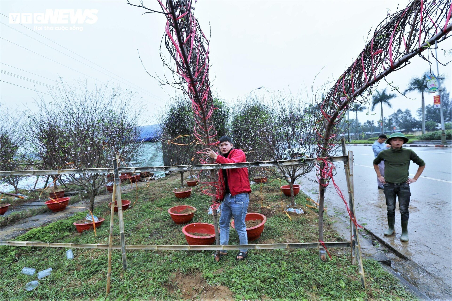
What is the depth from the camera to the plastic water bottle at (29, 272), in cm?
287.9
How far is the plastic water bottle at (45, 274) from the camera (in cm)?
279.1
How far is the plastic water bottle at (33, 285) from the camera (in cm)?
260.5
